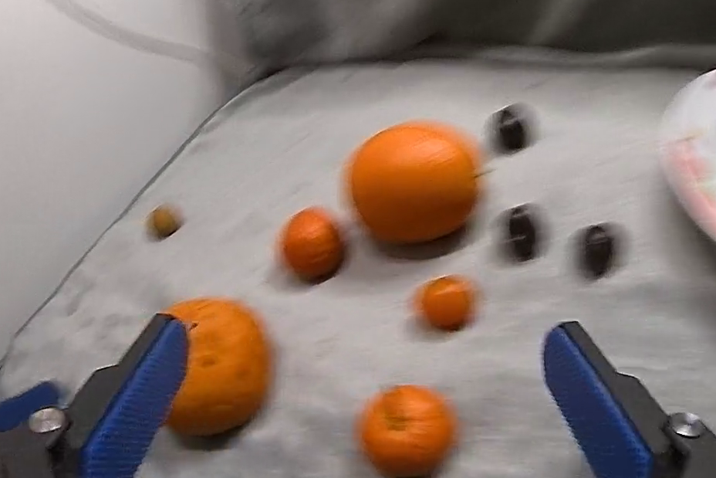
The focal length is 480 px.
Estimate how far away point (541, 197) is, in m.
0.255
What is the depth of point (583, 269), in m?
0.210
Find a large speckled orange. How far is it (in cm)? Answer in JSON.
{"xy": [412, 181], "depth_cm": 23.3}
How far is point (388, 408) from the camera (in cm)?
16.5
